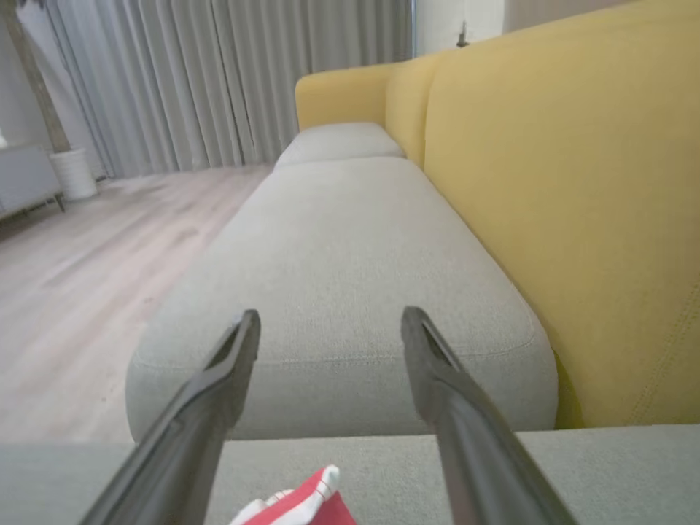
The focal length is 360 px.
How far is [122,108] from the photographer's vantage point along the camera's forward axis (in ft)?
10.23

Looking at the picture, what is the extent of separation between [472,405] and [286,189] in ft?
3.13

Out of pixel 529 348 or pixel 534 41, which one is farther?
pixel 534 41

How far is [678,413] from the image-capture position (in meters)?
0.36

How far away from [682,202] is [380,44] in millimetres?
3215

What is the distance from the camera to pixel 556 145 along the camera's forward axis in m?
0.50

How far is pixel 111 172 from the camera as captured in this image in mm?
3331

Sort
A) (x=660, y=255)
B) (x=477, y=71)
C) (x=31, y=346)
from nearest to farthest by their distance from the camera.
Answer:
(x=660, y=255) → (x=477, y=71) → (x=31, y=346)

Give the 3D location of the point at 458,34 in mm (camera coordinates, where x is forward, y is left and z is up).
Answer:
(1850, -522, 1103)

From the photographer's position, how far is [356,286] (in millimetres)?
498

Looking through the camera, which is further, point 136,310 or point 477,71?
point 136,310

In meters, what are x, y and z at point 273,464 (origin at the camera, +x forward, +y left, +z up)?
(0.257, 0.058, -0.154)

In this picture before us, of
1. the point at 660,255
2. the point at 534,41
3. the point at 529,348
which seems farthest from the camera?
the point at 534,41

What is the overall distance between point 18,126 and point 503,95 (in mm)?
3249

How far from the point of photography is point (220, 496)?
230mm

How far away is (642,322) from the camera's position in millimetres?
363

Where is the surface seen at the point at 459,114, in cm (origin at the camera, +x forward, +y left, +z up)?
(92.1, -26.3, 35.7)

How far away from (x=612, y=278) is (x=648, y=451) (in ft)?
0.62

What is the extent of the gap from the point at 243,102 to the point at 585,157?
10.616 feet

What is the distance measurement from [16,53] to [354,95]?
247.3 cm

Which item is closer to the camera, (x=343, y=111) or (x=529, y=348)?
(x=529, y=348)

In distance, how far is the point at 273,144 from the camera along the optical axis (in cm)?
332.7

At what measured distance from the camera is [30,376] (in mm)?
899
